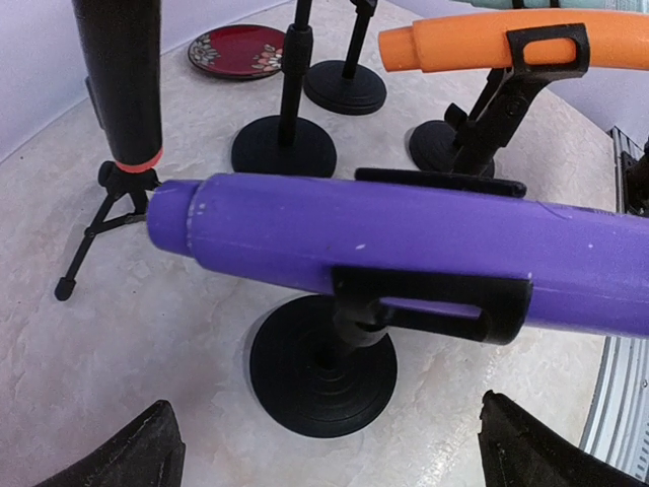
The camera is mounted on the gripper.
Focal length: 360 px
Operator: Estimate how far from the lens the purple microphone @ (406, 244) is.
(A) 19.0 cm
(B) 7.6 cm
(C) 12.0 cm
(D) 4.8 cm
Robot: (B) 7.6 cm
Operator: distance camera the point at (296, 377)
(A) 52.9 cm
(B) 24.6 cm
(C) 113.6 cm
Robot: (B) 24.6 cm
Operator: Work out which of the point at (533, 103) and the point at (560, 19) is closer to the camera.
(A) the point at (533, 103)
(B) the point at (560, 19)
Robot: (B) the point at (560, 19)
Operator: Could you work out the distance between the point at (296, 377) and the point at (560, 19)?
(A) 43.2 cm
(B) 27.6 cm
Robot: (B) 27.6 cm
